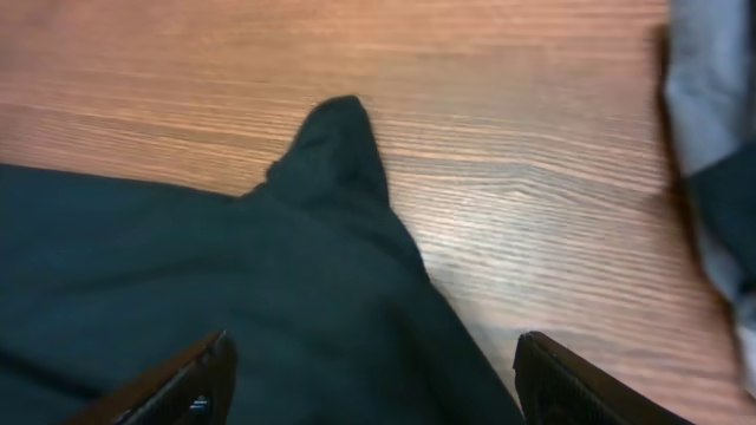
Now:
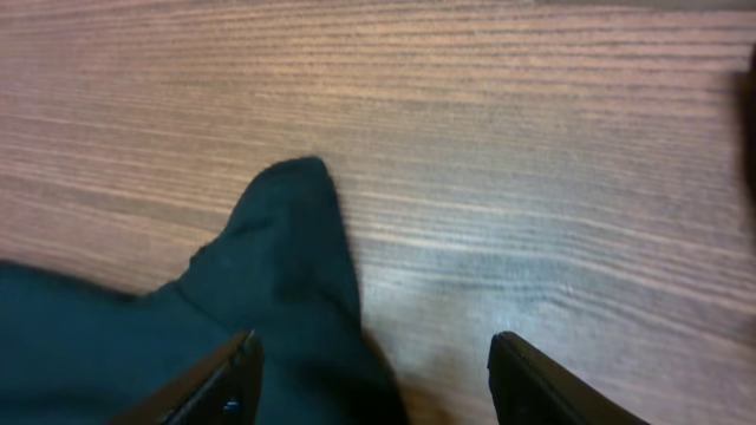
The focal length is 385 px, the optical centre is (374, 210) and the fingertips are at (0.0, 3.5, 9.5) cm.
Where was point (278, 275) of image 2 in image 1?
[336, 173]
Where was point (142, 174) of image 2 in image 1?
[219, 114]
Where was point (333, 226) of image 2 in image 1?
[369, 143]
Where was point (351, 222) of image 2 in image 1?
[380, 142]
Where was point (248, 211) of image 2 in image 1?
[308, 134]
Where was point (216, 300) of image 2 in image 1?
[290, 194]
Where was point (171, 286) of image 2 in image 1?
[261, 186]
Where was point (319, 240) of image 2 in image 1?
[358, 153]
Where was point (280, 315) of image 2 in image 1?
[338, 199]
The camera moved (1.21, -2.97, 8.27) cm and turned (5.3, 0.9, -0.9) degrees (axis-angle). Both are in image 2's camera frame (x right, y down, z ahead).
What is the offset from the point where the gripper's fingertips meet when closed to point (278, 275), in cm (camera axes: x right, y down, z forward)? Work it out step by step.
Match in image 1: (336, 173)
Lens distortion: small
With the camera's turn undone = (336, 173) rotated by (-5.3, -0.9, 0.9) degrees = (330, 208)
Shift in y = 208 − 275 = -67 px
Pixels from centre = 208 − 210 = -2 px
Depth = (focal length × move down − pixels from centre × move ahead) ÷ shift = (385 × (-2.97) − (-2) × 8.27) ÷ (-67) = (-1143.45 − (-16.54)) ÷ (-67) = -1126.91 ÷ (-67) = 16.8 cm
Right of the camera = (x − centre x) × depth ÷ focal length = (278 − 374) × 16.8 ÷ 385 = -4.2 cm
Down from the camera = (y − centre y) × depth ÷ focal length = (275 − 210) × 16.8 ÷ 385 = 2.8 cm
Offset = (right, down, depth) − fingertips = (-4.2, 2.8, 16.8) − (0.0, 3.5, 9.5) = (-4.2, -0.7, 7.3) cm
If I closed now, would that point be between the fingertips? no
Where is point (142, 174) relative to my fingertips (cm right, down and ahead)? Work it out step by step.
Match in image 1: (219, 114)
Lens distortion: small
With the camera's turn undone = (219, 114) rotated by (-5.3, -0.9, 0.9) degrees = (216, 148)
Shift in x = 216 − 142 = 74 px
Pixels from centre = 216 − 374 = -158 px
Depth = (focal length × move right − pixels from centre × move ahead) ÷ shift = (385 × 1.21 − (-158) × 8.27) ÷ 74 = (465.85 − (-1306.66)) ÷ 74 = 1772.51 ÷ 74 = 24.0 cm
Right of the camera ≈ -14.6 cm
Down from the camera ≈ -2.3 cm
Offset = (right, down, depth) − fingertips = (-14.6, -2.3, 24.0) − (0.0, 3.5, 9.5) = (-14.6, -5.8, 14.5) cm
If I closed now, would that point be between the fingertips? no
